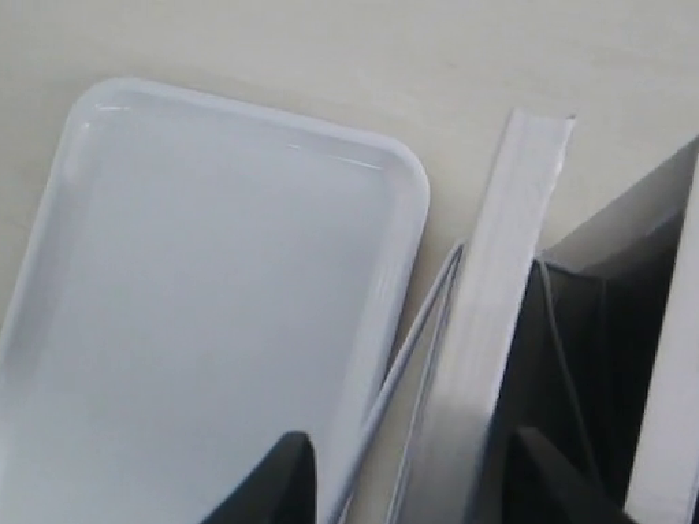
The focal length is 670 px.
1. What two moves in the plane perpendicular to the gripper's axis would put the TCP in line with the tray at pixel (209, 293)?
4.0 inches to the left, 1.8 inches down
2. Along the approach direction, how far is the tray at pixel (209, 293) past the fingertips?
8.9 inches
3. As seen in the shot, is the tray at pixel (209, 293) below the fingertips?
no
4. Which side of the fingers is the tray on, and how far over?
4.0 inches to the left
